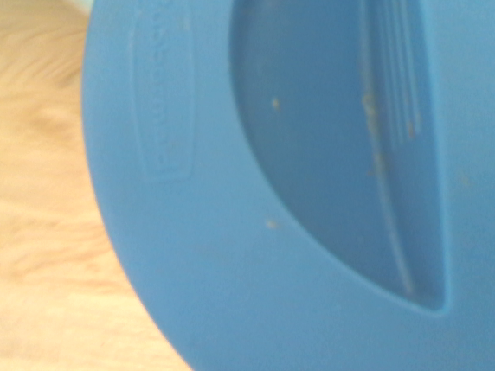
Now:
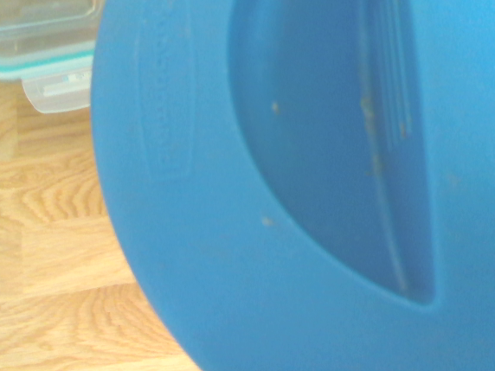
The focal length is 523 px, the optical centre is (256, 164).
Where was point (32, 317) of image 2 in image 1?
[78, 241]
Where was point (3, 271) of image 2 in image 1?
[58, 192]
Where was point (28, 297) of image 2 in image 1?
[77, 221]
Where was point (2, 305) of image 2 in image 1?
[51, 223]
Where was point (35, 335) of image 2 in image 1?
[77, 257]
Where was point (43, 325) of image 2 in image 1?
[87, 250]
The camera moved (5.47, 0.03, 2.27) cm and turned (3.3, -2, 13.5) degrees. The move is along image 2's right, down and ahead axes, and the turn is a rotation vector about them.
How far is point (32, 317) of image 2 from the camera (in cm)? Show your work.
In image 1: (78, 241)
Lens distortion: small
Corrected for the turn = (78, 241) rotated by (-3.3, 2, -13.5) degrees = (122, 308)
Shift in x = 122 - 32 = 90 px
Pixels from centre = 122 - 256 = -134 px
Depth = (focal length * move right - pixels from centre * move ahead) / shift = (523 * 5.47 - (-134) * 2.27) / 90 = (2860.81 - (-304.18)) / 90 = 3164.99 / 90 = 35.2 cm
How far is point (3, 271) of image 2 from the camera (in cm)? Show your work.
In image 1: (58, 192)
Lens distortion: small
Corrected for the turn = (58, 192) rotated by (-3.3, 2, -13.5) degrees = (93, 265)
Shift in x = 93 - 3 = 90 px
Pixels from centre = 93 - 256 = -163 px
Depth = (focal length * move right - pixels from centre * move ahead) / shift = (523 * 5.47 - (-163) * 2.27) / 90 = (2860.81 - (-370.01)) / 90 = 3230.82 / 90 = 35.9 cm
